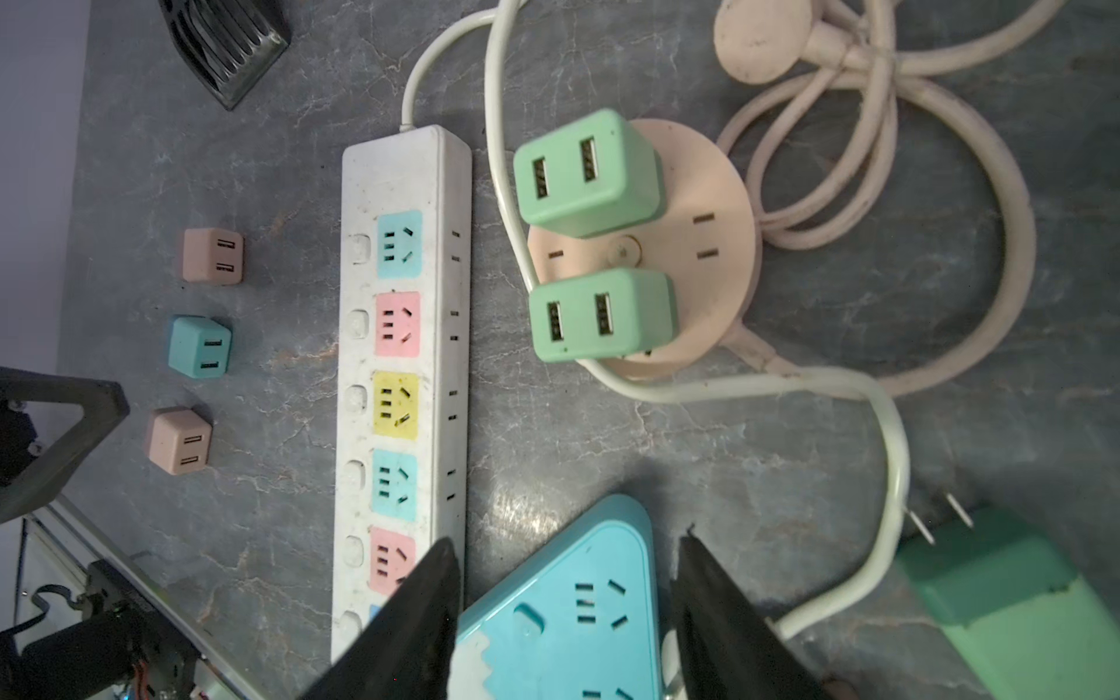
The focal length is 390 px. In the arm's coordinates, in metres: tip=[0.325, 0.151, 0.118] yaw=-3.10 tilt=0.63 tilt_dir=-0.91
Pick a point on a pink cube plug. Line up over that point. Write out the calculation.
Pink cube plug: at (212, 254)
Going straight down, the gripper lands at: (649, 461)
Error right in the picture ~ -0.338 m
Error up in the picture ~ 0.123 m
Picture right, in the arm's axes = (cos(yaw), sin(yaw)) = (cos(-3.10), sin(-3.10)) = (-0.999, -0.042)
Picture up, in the arm's axes = (-sin(yaw), cos(yaw)) = (0.042, -0.999)
Move = error right * picture right + error up * picture up = -0.338 * (-0.999, -0.042) + 0.123 * (0.042, -0.999) = (0.343, -0.109) m
Target = tip + move = (0.325, 0.151) + (0.343, -0.109) = (0.668, 0.042) m
Length of the move = sqrt(0.343**2 + (-0.109)**2) = 0.360 m
Lined up to begin with (within 0.02 m)? 0.360 >= 0.02, so no
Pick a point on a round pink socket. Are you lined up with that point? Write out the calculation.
Round pink socket: at (721, 290)
Going straight down, the gripper lands at: (649, 461)
Error right in the picture ~ 0.035 m
Error up in the picture ~ 0.072 m
Picture right, in the arm's axes = (cos(yaw), sin(yaw)) = (cos(-3.10), sin(-3.10)) = (-0.999, -0.042)
Picture up, in the arm's axes = (-sin(yaw), cos(yaw)) = (0.042, -0.999)
Move = error right * picture right + error up * picture up = 0.035 * (-0.999, -0.042) + 0.072 * (0.042, -0.999) = (-0.032, -0.073) m
Target = tip + move = (0.325, 0.151) + (-0.032, -0.073) = (0.293, 0.078) m
Length of the move = sqrt((-0.032)**2 + (-0.073)**2) = 0.080 m
Lined up (within 0.02 m)? 0.080 >= 0.02, so no
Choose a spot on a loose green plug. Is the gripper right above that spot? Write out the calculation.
Loose green plug: at (999, 582)
Going straight down, the gripper lands at: (649, 461)
Error right in the picture ~ 0.117 m
Error up in the picture ~ -0.020 m
Picture right, in the arm's axes = (cos(yaw), sin(yaw)) = (cos(-3.10), sin(-3.10)) = (-0.999, -0.042)
Picture up, in the arm's axes = (-sin(yaw), cos(yaw)) = (0.042, -0.999)
Move = error right * picture right + error up * picture up = 0.117 * (-0.999, -0.042) + (-0.020) * (0.042, -0.999) = (-0.118, 0.015) m
Target = tip + move = (0.325, 0.151) + (-0.118, 0.015) = (0.207, 0.166) m
Length of the move = sqrt((-0.118)**2 + 0.015**2) = 0.119 m
Lined up (within 0.02 m)? 0.119 >= 0.02, so no
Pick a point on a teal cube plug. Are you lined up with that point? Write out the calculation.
Teal cube plug: at (200, 346)
Going straight down, the gripper lands at: (649, 461)
Error right in the picture ~ -0.357 m
Error up in the picture ~ 0.055 m
Picture right, in the arm's axes = (cos(yaw), sin(yaw)) = (cos(-3.10), sin(-3.10)) = (-0.999, -0.042)
Picture up, in the arm's axes = (-sin(yaw), cos(yaw)) = (0.042, -0.999)
Move = error right * picture right + error up * picture up = -0.357 * (-0.999, -0.042) + 0.055 * (0.042, -0.999) = (0.359, -0.040) m
Target = tip + move = (0.325, 0.151) + (0.359, -0.040) = (0.684, 0.111) m
Length of the move = sqrt(0.359**2 + (-0.040)**2) = 0.361 m
Lined up (within 0.02 m)? 0.361 >= 0.02, so no
